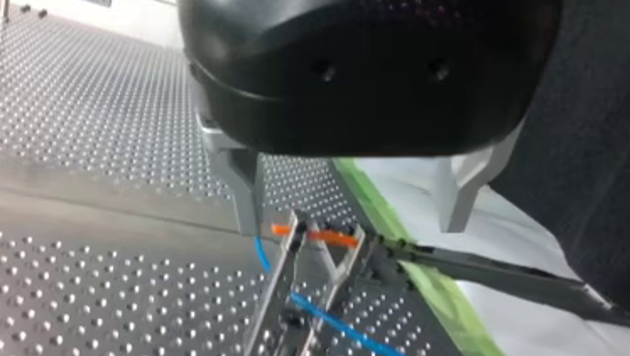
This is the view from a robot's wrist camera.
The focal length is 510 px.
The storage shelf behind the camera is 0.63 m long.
If I'm looking through this camera, how far away is the point at 277,289? (Unit: centimetres) Round it. About 18 cm.
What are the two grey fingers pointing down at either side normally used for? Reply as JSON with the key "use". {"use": "gripping and holding objects"}
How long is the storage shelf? The storage shelf is 0.63 m long.
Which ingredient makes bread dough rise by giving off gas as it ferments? Yeast
distance from camera to the spot at pixel 369,169? (Unit: centimetres) Round it. About 82 cm.
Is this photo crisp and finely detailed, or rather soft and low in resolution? It is rather soft and low in resolution.
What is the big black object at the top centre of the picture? It is the body of a robot gripper.
